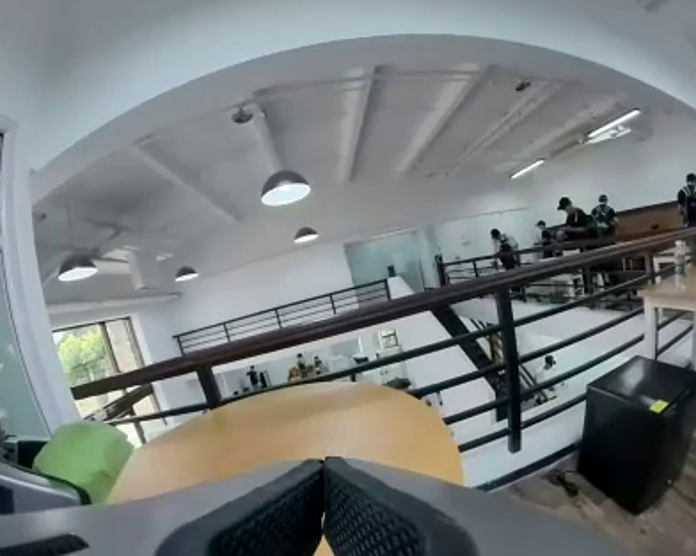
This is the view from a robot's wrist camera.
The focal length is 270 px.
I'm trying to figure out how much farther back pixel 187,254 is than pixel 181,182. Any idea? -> approx. 2.62 meters
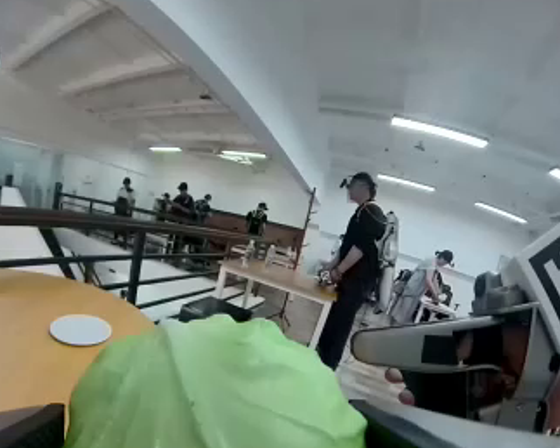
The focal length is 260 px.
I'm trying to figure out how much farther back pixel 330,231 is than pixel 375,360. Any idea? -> approx. 6.67 meters
